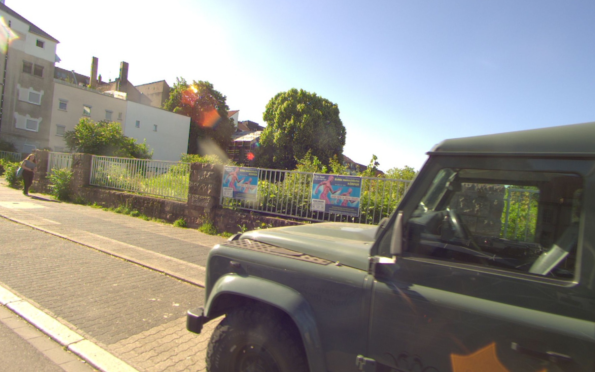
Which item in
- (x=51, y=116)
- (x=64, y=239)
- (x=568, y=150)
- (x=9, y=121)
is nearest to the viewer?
(x=568, y=150)

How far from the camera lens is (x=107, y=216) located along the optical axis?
10109 millimetres

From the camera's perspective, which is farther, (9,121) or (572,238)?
(9,121)

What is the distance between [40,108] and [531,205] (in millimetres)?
59034

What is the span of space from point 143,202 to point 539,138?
11.0 meters

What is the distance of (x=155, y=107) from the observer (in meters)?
58.1

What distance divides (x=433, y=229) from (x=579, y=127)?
726 mm

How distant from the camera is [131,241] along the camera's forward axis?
7.00 meters

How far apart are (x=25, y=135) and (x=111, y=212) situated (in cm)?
4707

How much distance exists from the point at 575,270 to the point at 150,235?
25.9 ft

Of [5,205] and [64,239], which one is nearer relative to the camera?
[64,239]

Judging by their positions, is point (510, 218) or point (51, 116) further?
point (51, 116)

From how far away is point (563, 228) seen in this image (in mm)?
2452

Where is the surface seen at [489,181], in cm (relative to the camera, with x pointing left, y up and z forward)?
(-89, 2, 156)

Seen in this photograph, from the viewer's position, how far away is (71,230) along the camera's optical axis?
761cm

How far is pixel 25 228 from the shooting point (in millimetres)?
7365

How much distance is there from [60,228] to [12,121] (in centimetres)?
4975

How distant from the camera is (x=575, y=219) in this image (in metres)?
2.46

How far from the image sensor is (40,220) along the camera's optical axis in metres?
8.28

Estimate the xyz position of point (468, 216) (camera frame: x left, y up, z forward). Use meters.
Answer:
(-0.81, -0.14, 1.59)

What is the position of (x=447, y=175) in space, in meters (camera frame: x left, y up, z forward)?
(-0.73, 0.05, 1.64)

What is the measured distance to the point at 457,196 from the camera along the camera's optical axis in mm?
1610

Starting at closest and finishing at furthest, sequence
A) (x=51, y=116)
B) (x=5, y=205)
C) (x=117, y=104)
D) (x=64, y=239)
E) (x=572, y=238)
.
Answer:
(x=572, y=238), (x=64, y=239), (x=5, y=205), (x=51, y=116), (x=117, y=104)
